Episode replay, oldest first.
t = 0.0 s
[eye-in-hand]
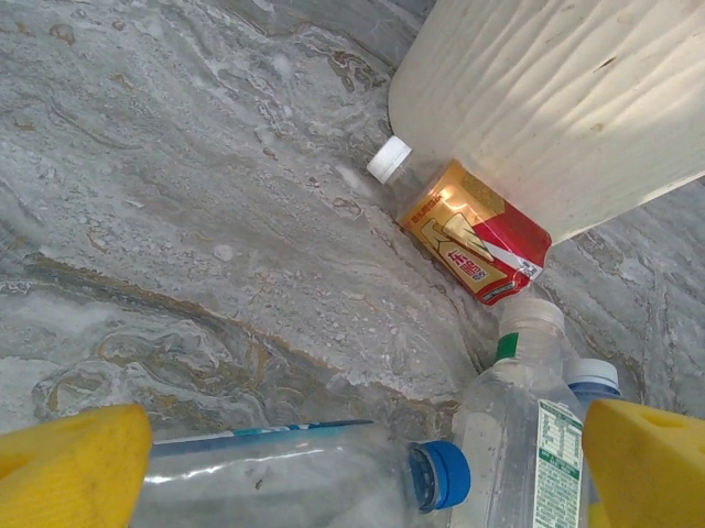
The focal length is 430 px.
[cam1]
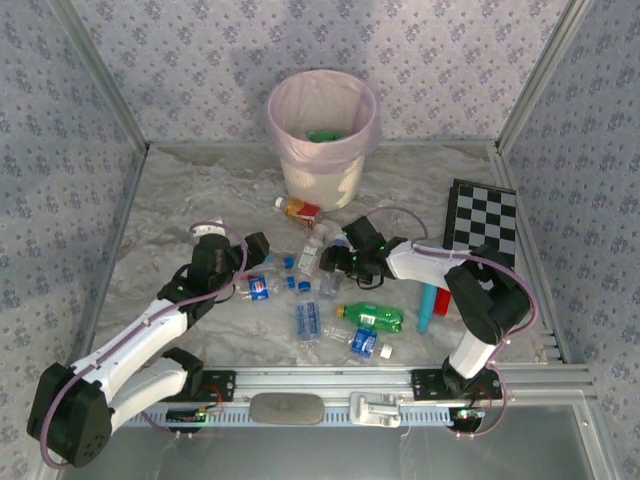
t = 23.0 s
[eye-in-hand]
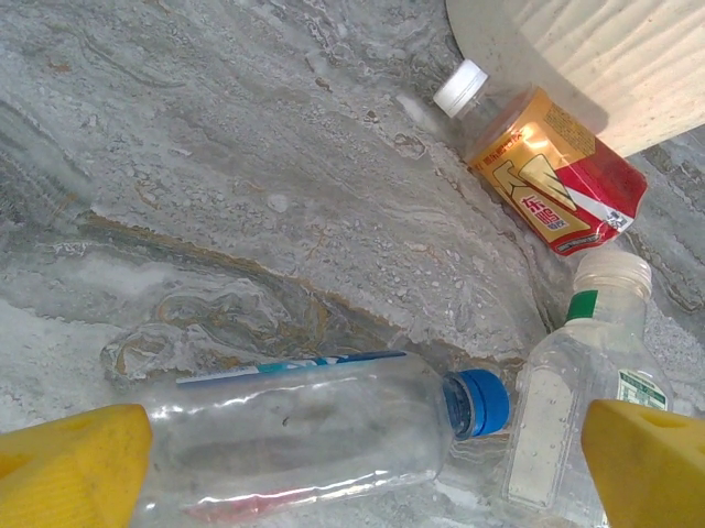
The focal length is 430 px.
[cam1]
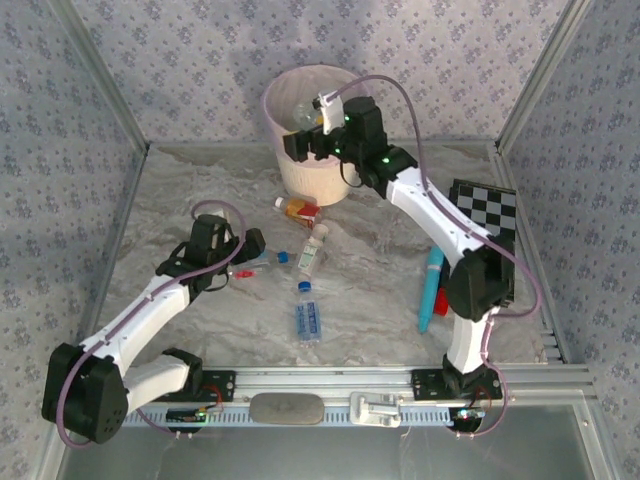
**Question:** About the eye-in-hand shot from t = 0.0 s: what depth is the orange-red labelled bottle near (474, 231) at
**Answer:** I'd estimate 27.4 cm.

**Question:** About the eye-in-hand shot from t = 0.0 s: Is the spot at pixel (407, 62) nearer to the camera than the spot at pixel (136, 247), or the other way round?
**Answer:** The spot at pixel (136, 247) is closest.

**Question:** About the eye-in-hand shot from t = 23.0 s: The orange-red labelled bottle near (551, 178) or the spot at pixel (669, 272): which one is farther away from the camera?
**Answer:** That's the spot at pixel (669, 272).

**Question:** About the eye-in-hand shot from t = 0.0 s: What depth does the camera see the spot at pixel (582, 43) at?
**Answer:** About 22.0 cm.

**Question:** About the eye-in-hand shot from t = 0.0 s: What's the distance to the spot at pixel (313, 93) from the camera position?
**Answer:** I'd estimate 33.3 cm.

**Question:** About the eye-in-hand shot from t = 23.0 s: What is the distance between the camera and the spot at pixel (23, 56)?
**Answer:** It's roughly 19.9 cm from the lens.

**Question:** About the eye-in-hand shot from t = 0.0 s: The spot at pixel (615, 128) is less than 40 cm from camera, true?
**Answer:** yes

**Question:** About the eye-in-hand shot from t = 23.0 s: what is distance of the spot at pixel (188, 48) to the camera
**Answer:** 23.0 cm from the camera.

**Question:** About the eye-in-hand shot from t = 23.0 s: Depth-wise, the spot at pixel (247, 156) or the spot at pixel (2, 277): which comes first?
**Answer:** It's the spot at pixel (2, 277).

